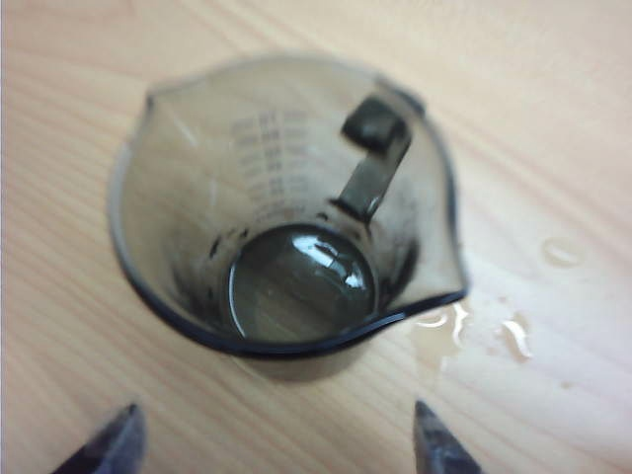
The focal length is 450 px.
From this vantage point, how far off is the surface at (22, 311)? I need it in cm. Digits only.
13.1
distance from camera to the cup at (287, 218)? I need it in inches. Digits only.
5.5
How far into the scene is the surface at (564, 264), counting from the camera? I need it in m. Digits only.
0.139
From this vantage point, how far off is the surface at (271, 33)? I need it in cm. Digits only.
17.5
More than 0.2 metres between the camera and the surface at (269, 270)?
No
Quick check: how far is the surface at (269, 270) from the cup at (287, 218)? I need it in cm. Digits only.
1.7
